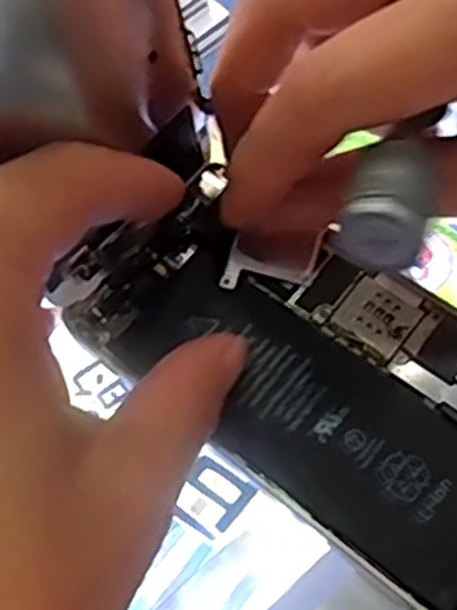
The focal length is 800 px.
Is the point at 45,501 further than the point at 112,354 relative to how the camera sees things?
No

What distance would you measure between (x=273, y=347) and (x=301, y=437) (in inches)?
0.85

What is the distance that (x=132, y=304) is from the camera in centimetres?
19.1

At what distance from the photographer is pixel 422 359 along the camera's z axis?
0.583 feet

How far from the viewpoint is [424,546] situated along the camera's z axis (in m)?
0.16

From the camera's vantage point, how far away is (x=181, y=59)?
6.75 inches

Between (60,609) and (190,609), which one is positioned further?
(190,609)

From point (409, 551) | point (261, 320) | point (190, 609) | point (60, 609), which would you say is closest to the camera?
point (60, 609)

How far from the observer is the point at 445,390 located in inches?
6.86

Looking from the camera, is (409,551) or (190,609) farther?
(190,609)

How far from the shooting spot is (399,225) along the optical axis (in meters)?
0.14

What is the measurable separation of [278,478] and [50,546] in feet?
0.23

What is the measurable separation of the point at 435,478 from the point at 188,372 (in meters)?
0.06

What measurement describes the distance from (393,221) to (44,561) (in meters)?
0.08

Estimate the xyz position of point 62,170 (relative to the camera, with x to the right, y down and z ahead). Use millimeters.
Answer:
(-28, -23, 133)

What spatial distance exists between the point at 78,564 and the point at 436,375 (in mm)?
94

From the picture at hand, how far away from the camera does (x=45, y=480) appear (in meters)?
0.11

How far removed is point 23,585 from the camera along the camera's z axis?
103 mm

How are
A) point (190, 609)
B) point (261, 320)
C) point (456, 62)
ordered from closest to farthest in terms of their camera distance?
point (456, 62)
point (261, 320)
point (190, 609)

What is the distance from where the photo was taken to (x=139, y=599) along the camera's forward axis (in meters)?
0.27

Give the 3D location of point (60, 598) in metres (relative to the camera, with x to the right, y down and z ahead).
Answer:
(-0.022, 0.039, 0.108)

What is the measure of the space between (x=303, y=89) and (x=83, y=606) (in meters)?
0.10

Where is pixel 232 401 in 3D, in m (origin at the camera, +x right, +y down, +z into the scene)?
(0.001, 0.021, 0.176)
